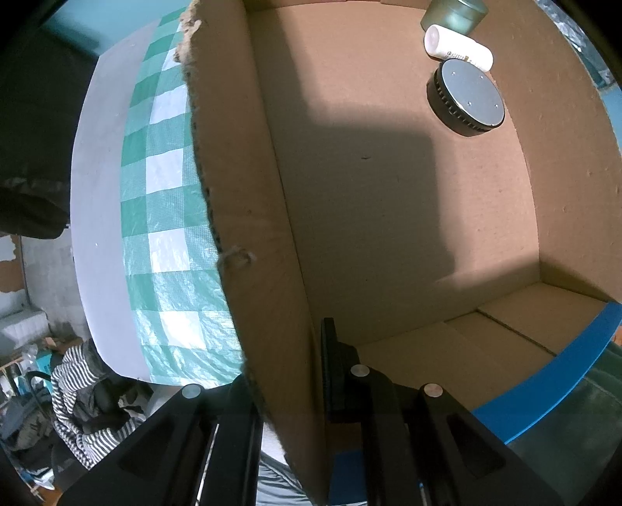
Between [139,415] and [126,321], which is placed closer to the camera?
[126,321]

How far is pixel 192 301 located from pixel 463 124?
0.256 meters

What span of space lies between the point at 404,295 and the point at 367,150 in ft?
0.333

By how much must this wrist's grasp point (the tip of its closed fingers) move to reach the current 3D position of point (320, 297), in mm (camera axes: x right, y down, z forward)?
(7, -11, 24)

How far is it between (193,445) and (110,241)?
0.719 feet

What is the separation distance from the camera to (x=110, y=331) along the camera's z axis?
0.186 meters

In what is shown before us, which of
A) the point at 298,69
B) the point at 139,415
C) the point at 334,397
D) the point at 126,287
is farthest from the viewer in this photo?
the point at 139,415

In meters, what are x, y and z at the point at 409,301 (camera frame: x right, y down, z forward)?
(0.071, 0.028, 0.156)

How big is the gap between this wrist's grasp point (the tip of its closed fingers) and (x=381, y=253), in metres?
0.066

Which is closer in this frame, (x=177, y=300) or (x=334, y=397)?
(x=334, y=397)

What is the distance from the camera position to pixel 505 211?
0.154 metres

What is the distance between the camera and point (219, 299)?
0.181 m

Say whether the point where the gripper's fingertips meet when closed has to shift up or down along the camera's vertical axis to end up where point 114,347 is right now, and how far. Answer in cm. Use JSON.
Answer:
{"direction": "down", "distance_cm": 6.2}

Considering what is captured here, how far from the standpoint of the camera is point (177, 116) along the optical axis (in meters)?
0.162

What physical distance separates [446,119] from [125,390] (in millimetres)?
1420

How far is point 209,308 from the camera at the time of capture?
0.181m

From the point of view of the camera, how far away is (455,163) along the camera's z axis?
0.490 ft

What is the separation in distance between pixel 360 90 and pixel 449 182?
0.095m

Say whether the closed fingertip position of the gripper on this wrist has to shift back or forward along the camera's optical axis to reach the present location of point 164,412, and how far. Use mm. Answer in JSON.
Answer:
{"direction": "back", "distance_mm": 78}

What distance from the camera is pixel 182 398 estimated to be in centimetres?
6.1

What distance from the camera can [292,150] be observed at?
14.5 centimetres

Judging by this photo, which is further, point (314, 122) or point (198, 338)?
point (198, 338)

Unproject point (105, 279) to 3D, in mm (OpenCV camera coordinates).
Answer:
(-209, 18, 179)

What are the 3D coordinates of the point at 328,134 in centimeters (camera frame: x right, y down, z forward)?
(1.3, -8.4, 14.3)

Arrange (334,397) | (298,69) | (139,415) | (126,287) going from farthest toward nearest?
(139,415), (126,287), (298,69), (334,397)

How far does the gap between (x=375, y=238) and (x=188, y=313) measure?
161 millimetres

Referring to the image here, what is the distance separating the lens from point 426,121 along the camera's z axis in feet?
0.465
